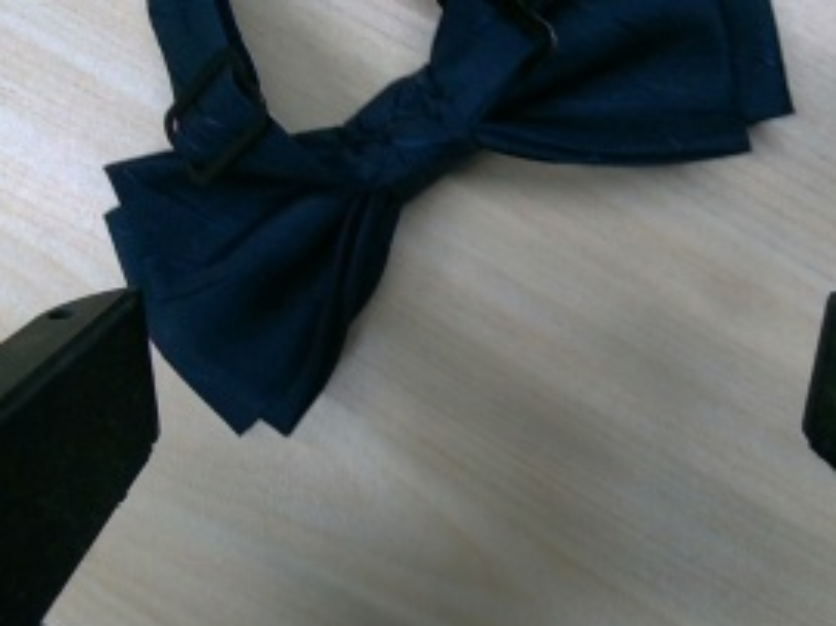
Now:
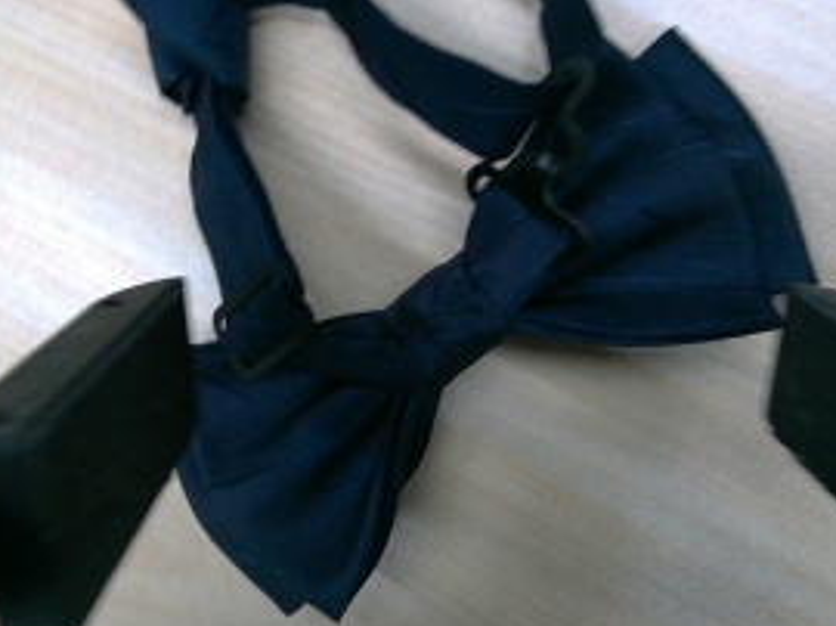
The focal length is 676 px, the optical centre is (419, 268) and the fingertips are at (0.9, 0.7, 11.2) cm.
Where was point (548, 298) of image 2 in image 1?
[515, 115]
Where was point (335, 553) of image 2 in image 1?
[285, 367]
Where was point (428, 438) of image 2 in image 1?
[385, 260]
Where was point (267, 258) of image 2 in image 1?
[221, 47]
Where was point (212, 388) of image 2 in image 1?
[167, 202]
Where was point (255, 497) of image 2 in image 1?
[205, 310]
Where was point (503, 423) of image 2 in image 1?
[464, 254]
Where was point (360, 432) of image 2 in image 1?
[313, 245]
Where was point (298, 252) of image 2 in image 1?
[259, 63]
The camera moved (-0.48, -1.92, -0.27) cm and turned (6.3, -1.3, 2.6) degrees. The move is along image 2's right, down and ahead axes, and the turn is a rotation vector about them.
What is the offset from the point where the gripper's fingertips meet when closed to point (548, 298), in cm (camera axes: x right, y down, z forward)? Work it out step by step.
In image 1: (515, 115)
Lens distortion: small
With the camera's turn undone = (515, 115) rotated by (-6.3, 1.3, -2.6) degrees = (523, 187)
Parallax in y = 187 − 298 = -111 px
Pixels from centre = 187 − 268 = -81 px
Depth = (focal length × move down − pixels from centre × move ahead) ÷ parallax = (676 × (-1.92) − (-81) × (-0.27)) ÷ (-111) = (-1297.92 − 21.87) ÷ (-111) = -1319.79 ÷ (-111) = 11.9 cm
Right of the camera = (x − centre x) × depth ÷ focal length = (548 − 419) × 11.9 ÷ 676 = 2.3 cm
Down from the camera = (y − centre y) × depth ÷ focal length = (298 − 268) × 11.9 ÷ 676 = 0.5 cm
Offset = (right, down, depth) − fingertips = (2.3, 0.5, 11.9) − (0.9, 0.7, 11.2) = (1.4, -0.2, 0.7) cm
Between the fingers? maybe
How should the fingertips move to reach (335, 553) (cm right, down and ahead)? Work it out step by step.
In image 1: (285, 367)
Lens distortion: small
With the camera's turn undone = (285, 367) rotated by (-6.3, 1.3, -2.6) degrees = (304, 450)
Parallax in y = 450 − 553 = -103 px
Pixels from centre = 450 − 268 = 182 px
Depth = (focal length × move down − pixels from centre × move ahead) ÷ parallax = (676 × (-1.92) − 182 × (-0.27)) ÷ (-103) = (-1297.92 − (-49.14)) ÷ (-103) = -1248.78 ÷ (-103) = 12.1 cm
Right of the camera = (x − centre x) × depth ÷ focal length = (335 − 419) × 12.1 ÷ 676 = -1.5 cm
Down from the camera = (y − centre y) × depth ÷ focal length = (553 − 268) × 12.1 ÷ 676 = 5.1 cm
Offset = (right, down, depth) − fingertips = (-1.5, 5.1, 12.1) − (0.9, 0.7, 11.2) = (-2.4, 4.4, 0.9) cm
Between the fingers? no
